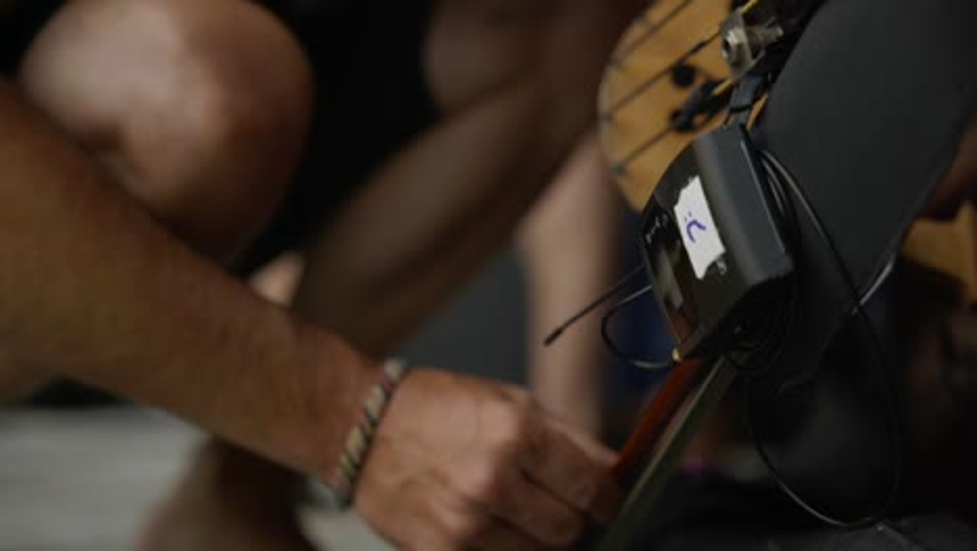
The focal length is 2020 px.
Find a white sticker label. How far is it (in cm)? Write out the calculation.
Position in the image: (698, 228)
Edge pixels: (689, 180), (704, 276)
Span in the image = √((704 − 689)² + (276 − 180)²) = 97 px
True span ≈ 3.7 cm
Distance from the camera = focal length × true span / span in the image = 2020 × 3.7 / 97 = 77.1 cm
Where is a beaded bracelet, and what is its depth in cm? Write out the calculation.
Position in the image: (366, 433)
Edge pixels: (337, 499), (397, 360)
Span in the image = √((397 − 337)² + (499 − 360)²) = 151 px
True span ≈ 7.0 cm
Distance from the camera = focal length × true span / span in the image = 2020 × 7.0 / 151 = 93.6 cm
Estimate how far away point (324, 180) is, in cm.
122.0
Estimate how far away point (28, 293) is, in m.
0.886
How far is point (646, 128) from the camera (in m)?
0.952
